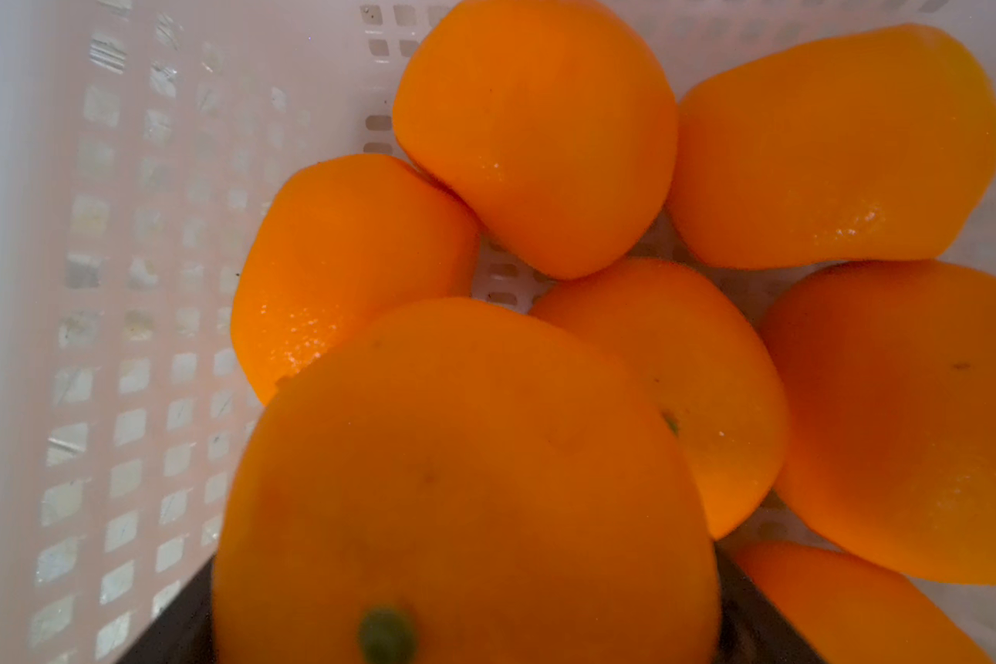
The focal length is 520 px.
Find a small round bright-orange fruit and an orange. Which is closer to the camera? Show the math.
Small round bright-orange fruit: at (649, 309), depth: about 12.7 cm
Orange: at (468, 576), depth: about 6.1 cm
Depths: 6.1 < 12.7
Closer: orange
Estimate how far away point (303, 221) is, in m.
0.118
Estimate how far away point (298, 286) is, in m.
0.116
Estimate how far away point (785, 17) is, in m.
0.161
